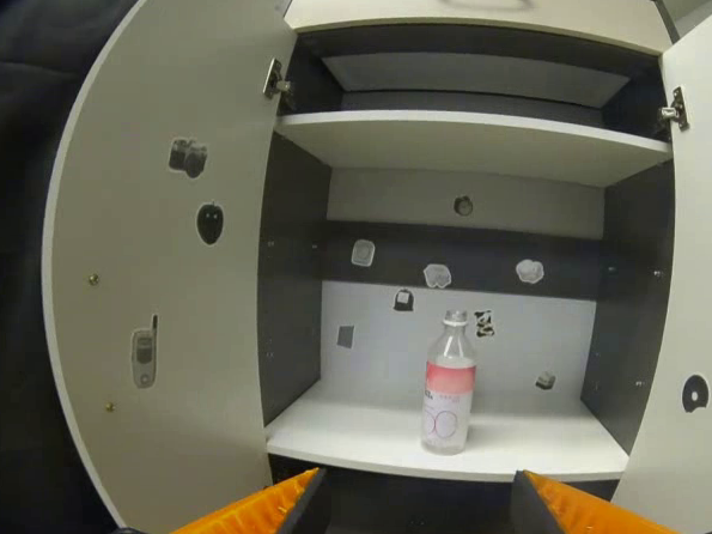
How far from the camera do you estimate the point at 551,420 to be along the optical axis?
0.47 m

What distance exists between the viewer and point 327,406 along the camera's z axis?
0.56 metres

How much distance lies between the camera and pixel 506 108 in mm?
584

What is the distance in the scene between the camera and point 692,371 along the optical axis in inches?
8.95

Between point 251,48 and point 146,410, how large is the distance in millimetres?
386

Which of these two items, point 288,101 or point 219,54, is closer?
point 219,54

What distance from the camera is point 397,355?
63.3 centimetres

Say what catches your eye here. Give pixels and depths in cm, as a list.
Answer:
- bottle (448, 384): 40.2 cm

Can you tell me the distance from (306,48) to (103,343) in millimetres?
480

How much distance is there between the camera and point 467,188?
24.54 inches

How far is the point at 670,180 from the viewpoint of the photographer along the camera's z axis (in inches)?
12.42

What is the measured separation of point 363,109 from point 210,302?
1.644 feet

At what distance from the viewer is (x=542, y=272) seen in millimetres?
581

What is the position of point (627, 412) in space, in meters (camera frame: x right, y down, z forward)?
(0.334, 0.202, 0.356)

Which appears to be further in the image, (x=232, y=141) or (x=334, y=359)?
(x=334, y=359)

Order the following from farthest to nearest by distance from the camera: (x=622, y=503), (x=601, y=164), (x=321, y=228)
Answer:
(x=321, y=228)
(x=601, y=164)
(x=622, y=503)

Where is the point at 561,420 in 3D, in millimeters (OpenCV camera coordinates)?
(301, 258, 465)

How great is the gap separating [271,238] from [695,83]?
1.728 feet
